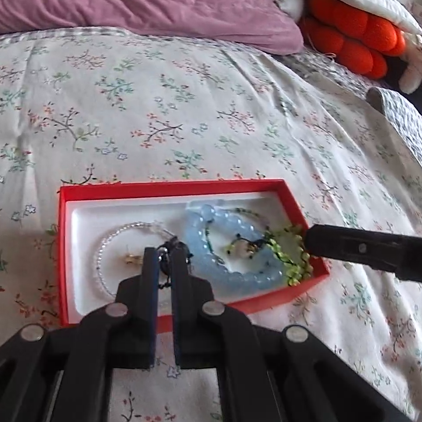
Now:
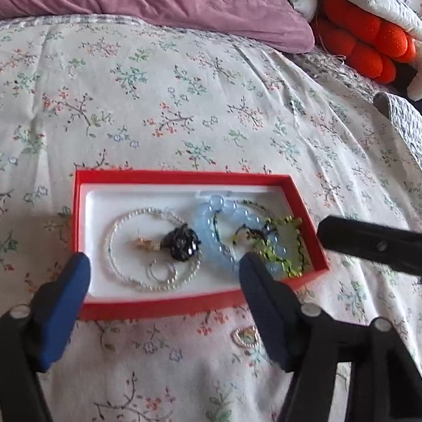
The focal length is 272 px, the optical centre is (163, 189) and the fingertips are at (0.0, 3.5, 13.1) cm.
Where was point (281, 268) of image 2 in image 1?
[279, 276]
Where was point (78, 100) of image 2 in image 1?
[64, 114]
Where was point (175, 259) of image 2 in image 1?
[165, 273]
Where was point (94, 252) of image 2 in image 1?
[82, 270]
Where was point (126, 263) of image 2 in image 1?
[115, 280]
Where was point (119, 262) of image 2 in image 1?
[108, 279]
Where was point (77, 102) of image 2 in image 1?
[63, 117]
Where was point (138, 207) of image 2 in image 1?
[127, 221]
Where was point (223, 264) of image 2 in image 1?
[216, 276]
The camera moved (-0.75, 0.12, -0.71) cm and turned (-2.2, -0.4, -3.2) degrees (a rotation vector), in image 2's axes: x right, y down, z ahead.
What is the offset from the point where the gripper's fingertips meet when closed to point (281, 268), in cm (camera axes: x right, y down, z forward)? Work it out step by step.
In image 1: (279, 276)
Lens distortion: too large to triangulate
Estimated depth ≈ 17.1 cm
Right of the camera ≈ 8.3 cm
Down from the camera ≈ 5.5 cm
From the fingertips = (right, down, depth) − fingertips = (8.3, 5.5, 17.1) − (0.0, 3.5, 13.1) = (8.3, 2.0, 4.0) cm
Is that point where the fingertips would close? no
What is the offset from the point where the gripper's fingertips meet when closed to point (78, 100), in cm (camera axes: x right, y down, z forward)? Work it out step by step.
In image 1: (64, 114)
Lens distortion: too large to triangulate
Estimated depth ≈ 28.2 cm
Right of the camera ≈ -9.5 cm
Down from the camera ≈ -9.9 cm
From the fingertips = (right, down, depth) − fingertips = (-9.5, -9.9, 28.2) − (0.0, 3.5, 13.1) = (-9.5, -13.4, 15.1) cm
Is that point where the fingertips would close? no
